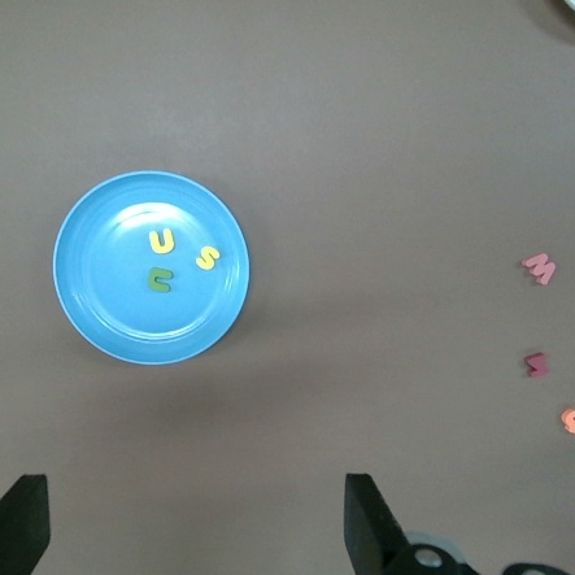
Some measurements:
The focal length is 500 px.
1. From the wrist camera view, how far is the blue plate at (x=152, y=256) from the fingertips in centimetres? Tell me briefly.
Around 38.1cm to the blue plate at (x=152, y=256).
